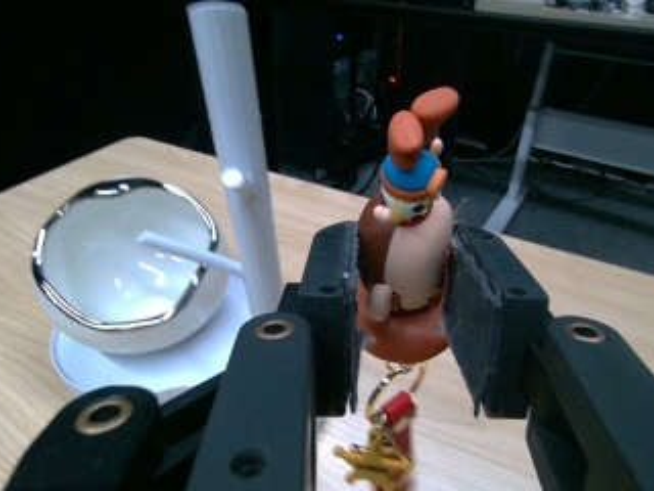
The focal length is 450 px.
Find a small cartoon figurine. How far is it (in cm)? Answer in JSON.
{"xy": [405, 219], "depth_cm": 9.2}
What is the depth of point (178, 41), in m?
1.374
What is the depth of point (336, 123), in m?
1.774
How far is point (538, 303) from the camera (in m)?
0.074
